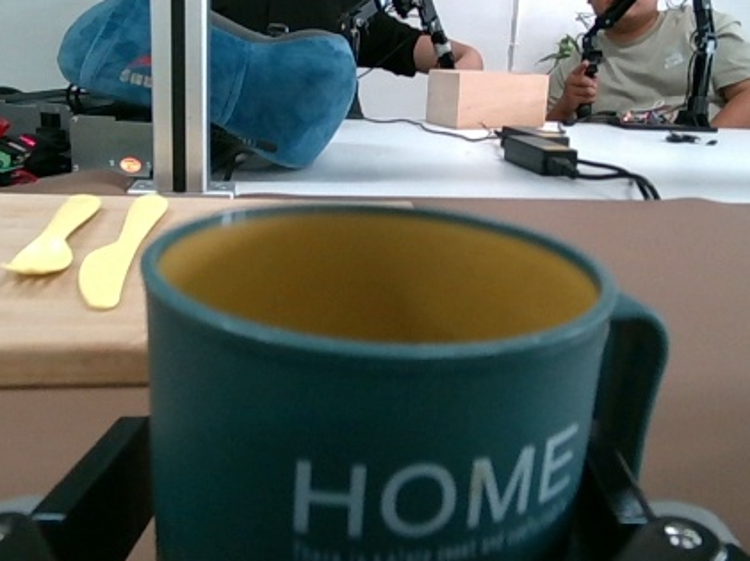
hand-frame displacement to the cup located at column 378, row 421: Right: 7 mm, up: 41 mm, back: 74 mm.
